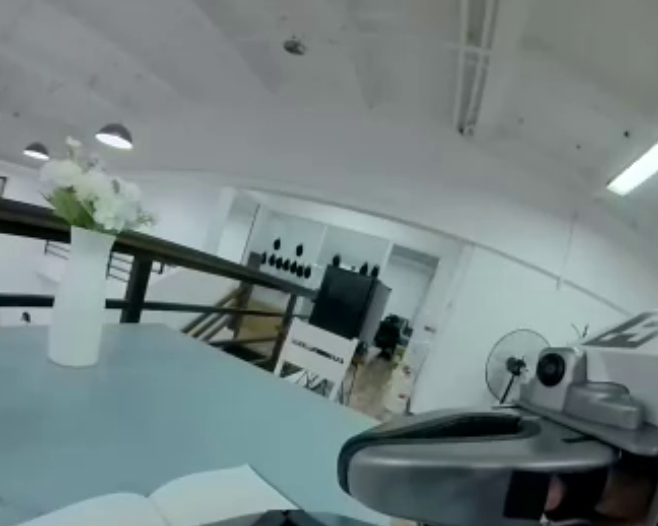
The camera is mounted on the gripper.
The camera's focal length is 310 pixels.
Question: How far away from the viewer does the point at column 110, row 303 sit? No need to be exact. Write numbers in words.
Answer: eighty-one centimetres

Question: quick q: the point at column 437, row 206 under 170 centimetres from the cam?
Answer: no

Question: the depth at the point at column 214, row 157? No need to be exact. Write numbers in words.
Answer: four hundred twenty-eight centimetres

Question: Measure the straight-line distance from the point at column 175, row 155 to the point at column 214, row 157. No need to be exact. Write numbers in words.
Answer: seventy centimetres

